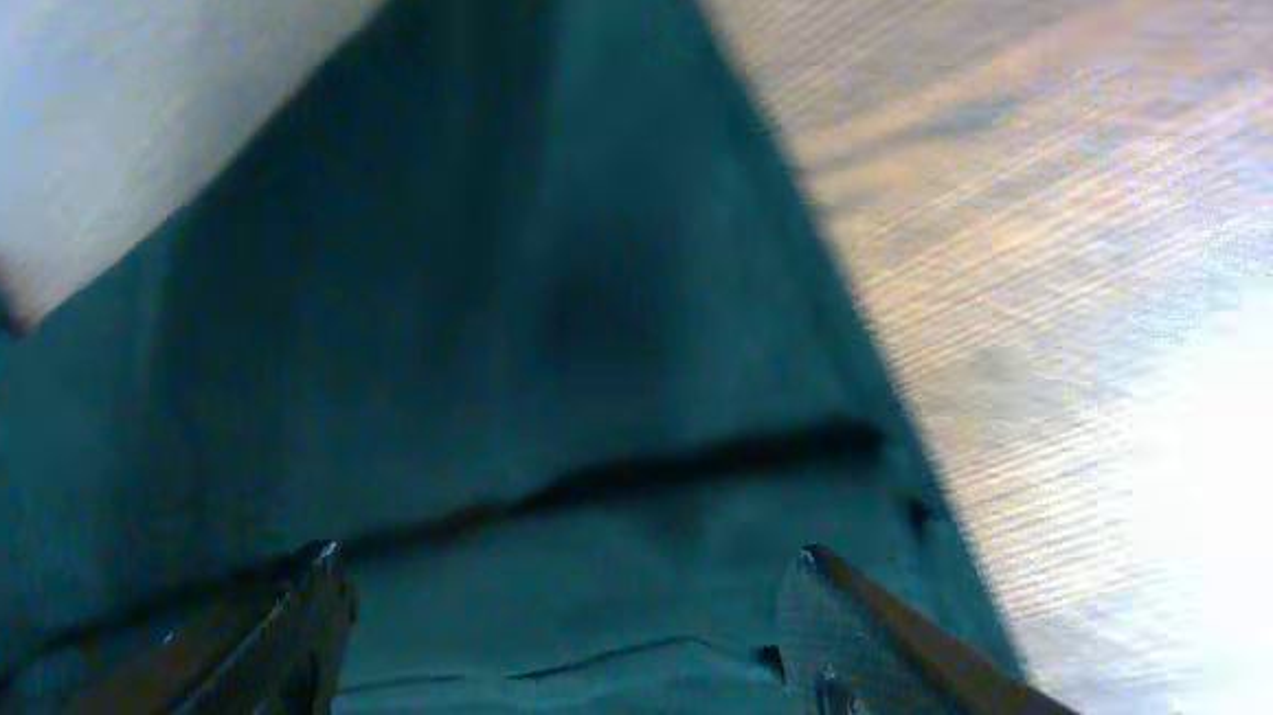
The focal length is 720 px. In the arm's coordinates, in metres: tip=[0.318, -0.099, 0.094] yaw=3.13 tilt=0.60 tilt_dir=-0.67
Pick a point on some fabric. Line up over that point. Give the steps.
Fabric: pixel (505, 343)
Spot straight below the gripper: (755, 428)
Offset right in the image ~ -0.077 m
Offset up in the image ~ 0.018 m
Image right, in the arm's axes = (cos(yaw), sin(yaw)) = (cos(3.13), sin(3.13)) = (-1.000, 0.012)
Image up, in the arm's axes = (-sin(yaw), cos(yaw)) = (-0.012, -1.000)
Move = offset right * image right + offset up * image up = -0.077 * (-1.000, 0.012) + 0.018 * (-0.012, -1.000) = (0.077, -0.019) m
Goal = tip + move = (0.318, -0.099) + (0.077, -0.019) = (0.395, -0.118) m
Distance to move = sqrt(0.077**2 + (-0.019)**2) = 0.079 m
Lined up to begin with (within 0.02 m)? 0.079 >= 0.02, so no
